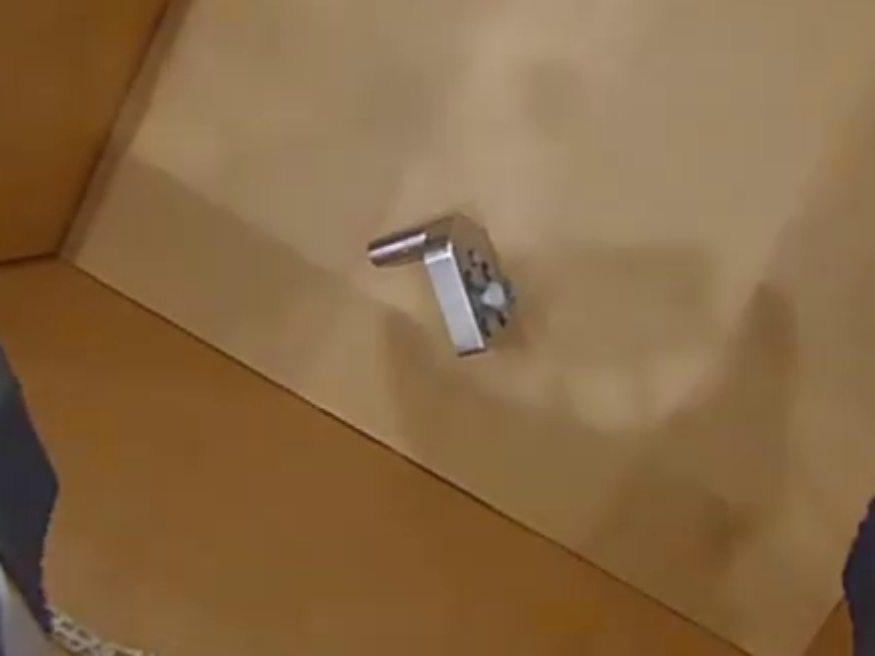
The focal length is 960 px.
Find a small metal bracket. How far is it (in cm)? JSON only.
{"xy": [469, 286], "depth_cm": 28.9}
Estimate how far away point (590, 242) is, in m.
0.303
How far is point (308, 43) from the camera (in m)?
0.306
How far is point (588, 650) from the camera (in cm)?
26.6
